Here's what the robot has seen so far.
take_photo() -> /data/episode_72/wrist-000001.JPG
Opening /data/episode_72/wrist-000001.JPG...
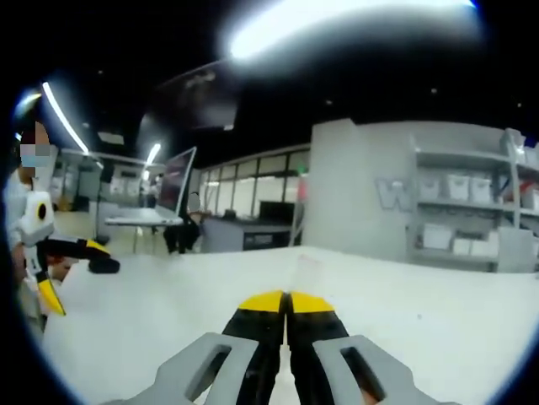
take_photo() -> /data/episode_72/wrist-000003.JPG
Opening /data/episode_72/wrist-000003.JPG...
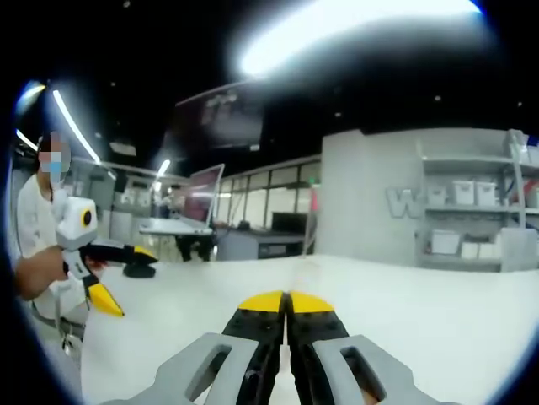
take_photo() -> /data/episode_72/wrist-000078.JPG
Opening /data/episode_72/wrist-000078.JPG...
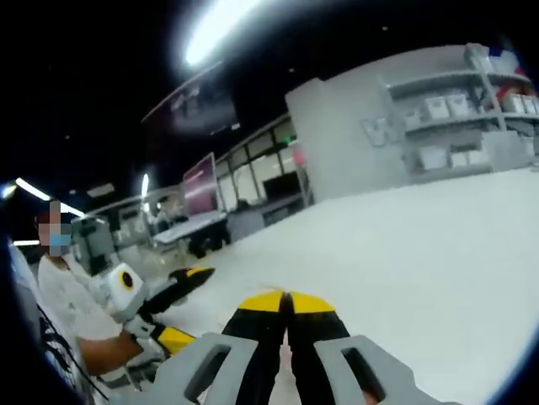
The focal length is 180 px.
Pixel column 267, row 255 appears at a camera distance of 50.2 centimetres.
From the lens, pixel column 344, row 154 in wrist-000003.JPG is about 290.5 centimetres away.
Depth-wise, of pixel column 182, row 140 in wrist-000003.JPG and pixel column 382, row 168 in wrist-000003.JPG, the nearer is pixel column 182, row 140 in wrist-000003.JPG.
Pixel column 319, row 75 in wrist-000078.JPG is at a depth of 238.1 centimetres.
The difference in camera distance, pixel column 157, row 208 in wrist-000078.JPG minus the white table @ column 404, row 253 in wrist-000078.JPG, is 359.9 centimetres.
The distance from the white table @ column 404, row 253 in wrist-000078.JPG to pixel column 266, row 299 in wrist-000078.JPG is 30.4 centimetres.
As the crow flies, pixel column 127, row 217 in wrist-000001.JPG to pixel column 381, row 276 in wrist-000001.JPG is 93.0 centimetres.
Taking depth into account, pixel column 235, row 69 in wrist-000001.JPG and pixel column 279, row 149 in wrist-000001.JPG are 357.0 centimetres apart.
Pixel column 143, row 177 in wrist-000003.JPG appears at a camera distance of 374.7 centimetres.
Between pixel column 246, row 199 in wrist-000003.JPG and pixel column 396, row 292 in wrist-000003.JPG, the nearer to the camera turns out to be pixel column 396, row 292 in wrist-000003.JPG.
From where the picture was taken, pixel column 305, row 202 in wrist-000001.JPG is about 297.9 centimetres away.
